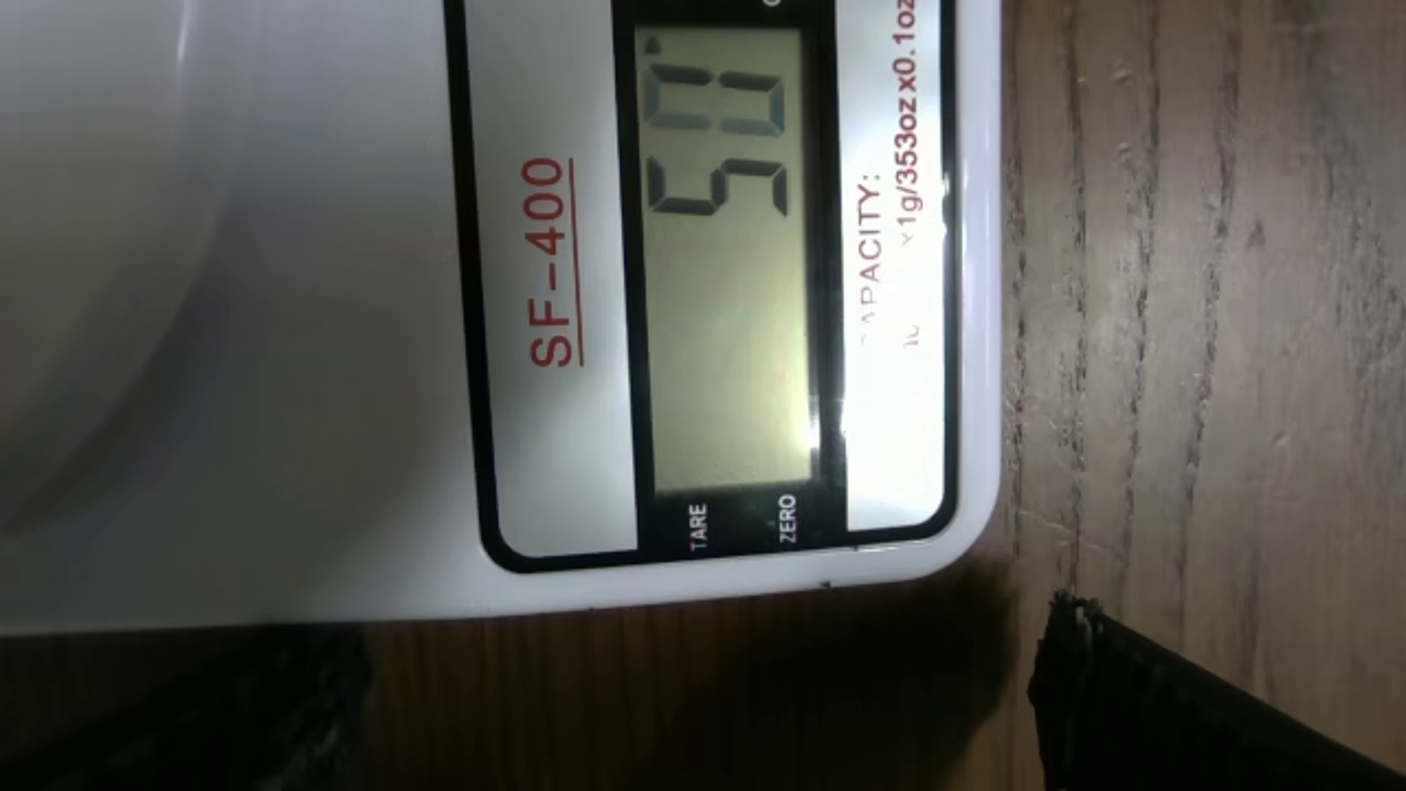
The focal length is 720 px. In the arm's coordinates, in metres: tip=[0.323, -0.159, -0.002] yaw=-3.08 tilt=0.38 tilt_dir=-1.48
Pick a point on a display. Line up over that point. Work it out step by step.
Display: pixel (719, 75)
Going straight down, the gripper lands at: (701, 627)
Error right in the picture: about 0.001 m
Error up in the picture: about 0.071 m
Picture right, in the arm's axes = (cos(yaw), sin(yaw)) = (cos(-3.08), sin(-3.08)) = (-0.998, -0.062)
Picture up, in the arm's axes = (-sin(yaw), cos(yaw)) = (0.062, -0.998)
Move = error right * picture right + error up * picture up = 0.001 * (-0.998, -0.062) + 0.071 * (0.062, -0.998) = (0.003, -0.071) m
New position = tip + move = (0.323, -0.159) + (0.003, -0.071) = (0.326, -0.230) m
Distance to move = sqrt(0.003^2 + (-0.071)^2) = 0.071 m
Lined up before moving (within 0.02 m)? 0.071 >= 0.02, so no
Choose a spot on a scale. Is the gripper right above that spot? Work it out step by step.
Scale: pixel (567, 365)
Going straight down, the gripper lands at: (701, 627)
Error right in the picture: about -0.016 m
Error up in the picture: about 0.038 m
Picture right, in the arm's axes = (cos(yaw), sin(yaw)) = (cos(-3.08), sin(-3.08)) = (-0.998, -0.062)
Picture up, in the arm's axes = (-sin(yaw), cos(yaw)) = (0.062, -0.998)
Move = error right * picture right + error up * picture up = -0.016 * (-0.998, -0.062) + 0.038 * (0.062, -0.998) = (0.018, -0.037) m
New position = tip + move = (0.323, -0.159) + (0.018, -0.037) = (0.341, -0.196) m
Distance to move = sqrt(0.018^2 + (-0.037)^2) = 0.041 m
Lined up (within 0.02 m)? 0.041 >= 0.02, so no
